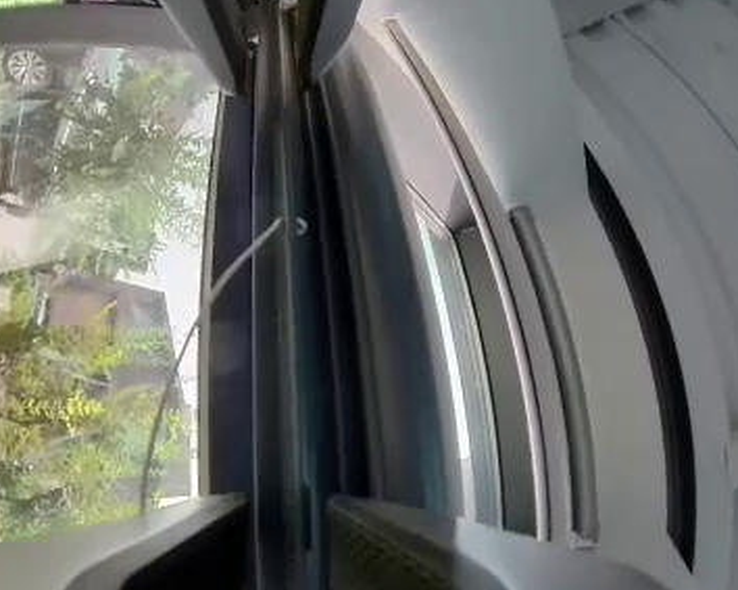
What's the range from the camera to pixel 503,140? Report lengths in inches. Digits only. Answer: 23.4
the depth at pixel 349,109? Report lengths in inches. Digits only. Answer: 6.4
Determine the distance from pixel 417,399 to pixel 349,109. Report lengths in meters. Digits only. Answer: 0.148
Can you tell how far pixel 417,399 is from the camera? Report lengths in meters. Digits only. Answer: 0.120
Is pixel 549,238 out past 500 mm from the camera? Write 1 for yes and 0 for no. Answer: 1
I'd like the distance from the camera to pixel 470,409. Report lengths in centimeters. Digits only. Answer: 64.3
